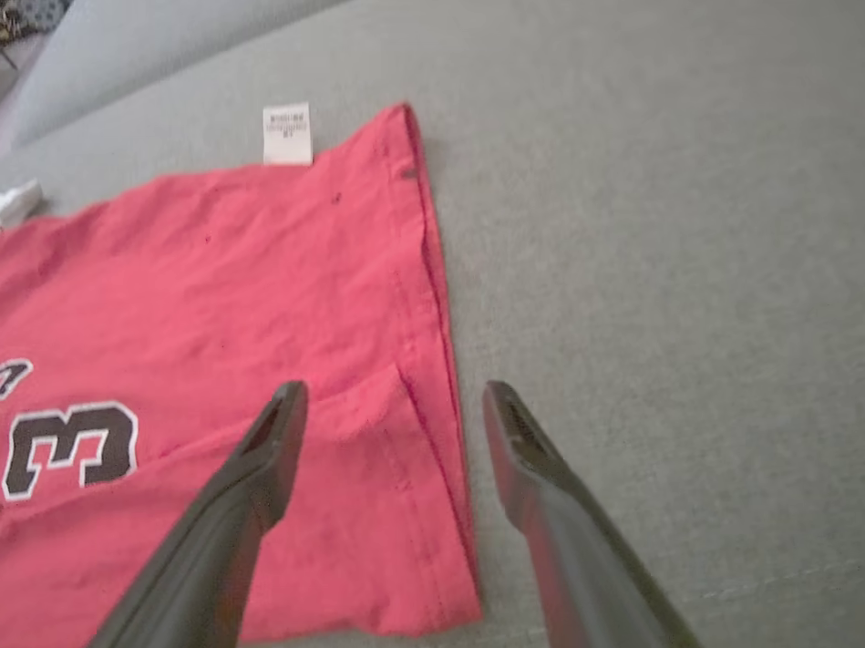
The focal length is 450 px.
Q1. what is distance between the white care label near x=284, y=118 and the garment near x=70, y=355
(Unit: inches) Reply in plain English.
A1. The distance of the white care label near x=284, y=118 from the garment near x=70, y=355 is about 6.8 in.

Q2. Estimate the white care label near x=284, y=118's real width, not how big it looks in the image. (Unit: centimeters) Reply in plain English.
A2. The estimated width of the white care label near x=284, y=118 is 2.7 cm.

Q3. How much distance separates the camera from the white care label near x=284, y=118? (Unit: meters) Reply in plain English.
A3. The white care label near x=284, y=118 lies at roughly 0.254 m from the camera.

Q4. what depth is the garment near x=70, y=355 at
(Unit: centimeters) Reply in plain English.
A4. The z-distance from the camera to the garment near x=70, y=355 is 22.9 cm.

